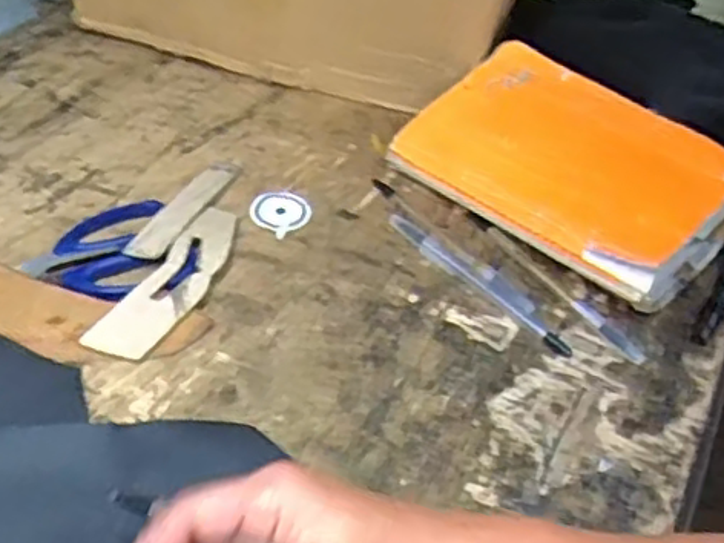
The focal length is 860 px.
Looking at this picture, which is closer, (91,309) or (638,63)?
(91,309)

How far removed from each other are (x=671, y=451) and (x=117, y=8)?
1.718ft

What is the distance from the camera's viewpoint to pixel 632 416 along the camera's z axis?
47.6cm

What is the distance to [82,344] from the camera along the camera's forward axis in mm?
473

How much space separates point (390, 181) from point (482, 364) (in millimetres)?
173

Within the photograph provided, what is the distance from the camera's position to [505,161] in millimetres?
566

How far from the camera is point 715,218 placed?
0.533 metres

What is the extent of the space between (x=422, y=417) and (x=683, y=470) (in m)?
0.134

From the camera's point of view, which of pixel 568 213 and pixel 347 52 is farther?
pixel 347 52

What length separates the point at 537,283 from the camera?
54.5cm

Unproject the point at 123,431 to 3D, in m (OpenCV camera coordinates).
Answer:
(-0.120, 0.080, 0.430)

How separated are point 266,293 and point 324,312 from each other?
3.8cm

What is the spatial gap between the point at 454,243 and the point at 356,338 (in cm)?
10.5

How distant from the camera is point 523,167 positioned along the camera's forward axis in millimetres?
563

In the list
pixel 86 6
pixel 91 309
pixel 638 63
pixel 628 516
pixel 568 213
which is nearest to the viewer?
pixel 628 516

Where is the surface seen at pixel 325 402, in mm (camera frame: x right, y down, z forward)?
(-20, 70, 463)

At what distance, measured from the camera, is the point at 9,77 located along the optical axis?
0.668 m

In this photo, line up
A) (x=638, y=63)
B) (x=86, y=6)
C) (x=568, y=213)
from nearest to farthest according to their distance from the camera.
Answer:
1. (x=568, y=213)
2. (x=638, y=63)
3. (x=86, y=6)

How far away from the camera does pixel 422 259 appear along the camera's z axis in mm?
550

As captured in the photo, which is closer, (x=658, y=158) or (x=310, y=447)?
(x=310, y=447)

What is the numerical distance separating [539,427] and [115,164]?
338 mm

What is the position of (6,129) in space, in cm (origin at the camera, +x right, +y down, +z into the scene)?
(-26.4, -10.5, 61.8)

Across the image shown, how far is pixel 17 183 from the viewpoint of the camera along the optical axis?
57.4cm
